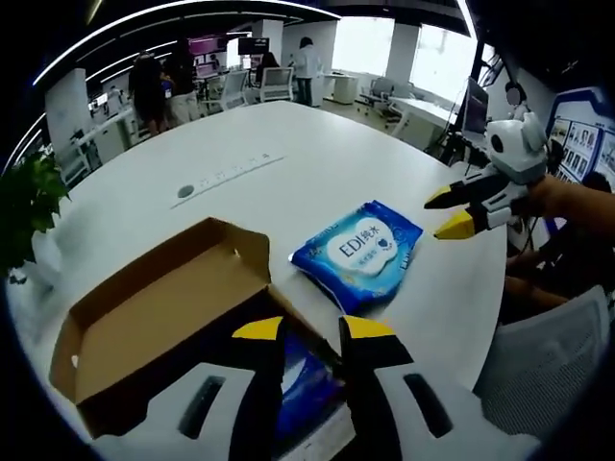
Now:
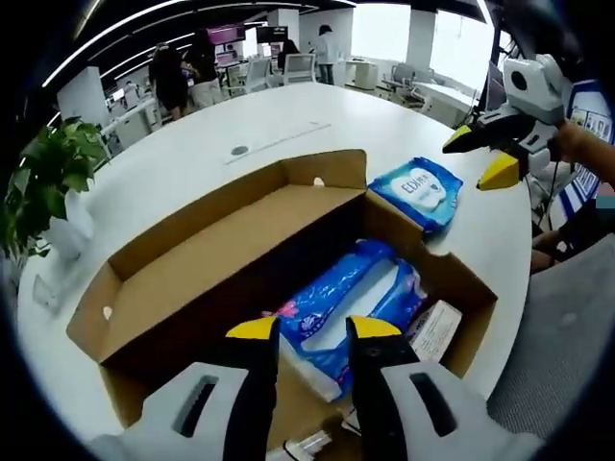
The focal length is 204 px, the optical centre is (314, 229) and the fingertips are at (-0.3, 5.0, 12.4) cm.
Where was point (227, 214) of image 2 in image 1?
[161, 275]
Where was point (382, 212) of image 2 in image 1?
[285, 313]
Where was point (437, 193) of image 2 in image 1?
[386, 251]
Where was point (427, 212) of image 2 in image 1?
[366, 280]
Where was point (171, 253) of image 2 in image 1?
[117, 311]
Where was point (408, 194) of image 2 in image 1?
[347, 258]
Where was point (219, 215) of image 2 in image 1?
[154, 276]
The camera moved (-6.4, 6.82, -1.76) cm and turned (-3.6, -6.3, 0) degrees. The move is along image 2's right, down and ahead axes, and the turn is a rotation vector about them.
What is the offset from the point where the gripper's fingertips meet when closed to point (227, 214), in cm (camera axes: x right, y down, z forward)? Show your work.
In image 1: (161, 275)
Lens distortion: too large to triangulate
Depth by eye ~ 25.6 cm
Right of the camera ~ -11.7 cm
Down from the camera ~ -2.0 cm
From the fingertips = (right, down, depth) - fingertips = (-11.7, -2.0, 25.6) - (-0.3, 5.0, 12.4) = (-11.4, -7.0, 13.2) cm
Between the fingers? no
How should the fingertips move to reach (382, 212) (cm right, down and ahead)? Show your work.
In image 1: (285, 313)
Lens distortion: small
With the camera's turn undone = (285, 313) rotated by (3.6, 6.3, 0) degrees = (308, 298)
Parallax in y = 298 - 212 = 86 px
Pixels from centre = 298 - 229 = 69 px
Depth = (focal length * move down - pixels from centre * move ahead) / parallax = (204 * 6.82 - 69 * (-1.76)) / 86 = (1391.28 - (-121.44)) / 86 = 1512.72 / 86 = 17.6 cm
Right of the camera ~ 6.2 cm
Down from the camera ~ -1.5 cm
From the fingertips = (right, down, depth) - fingertips = (6.2, -1.5, 17.6) - (-0.3, 5.0, 12.4) = (6.5, -6.5, 5.2) cm
Between the fingers? no
